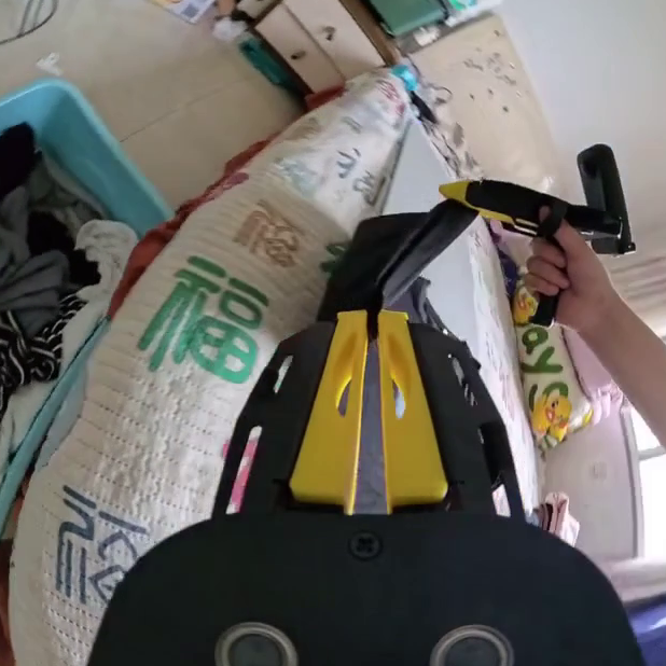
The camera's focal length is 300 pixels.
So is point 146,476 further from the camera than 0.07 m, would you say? yep
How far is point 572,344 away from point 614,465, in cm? Around 86.5 cm, point to point.
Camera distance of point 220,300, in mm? Approximately 250 mm.
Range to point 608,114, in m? About 1.006 m.
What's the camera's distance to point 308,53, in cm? Depth: 95.1 cm.
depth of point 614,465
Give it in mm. Approximately 1178 mm.
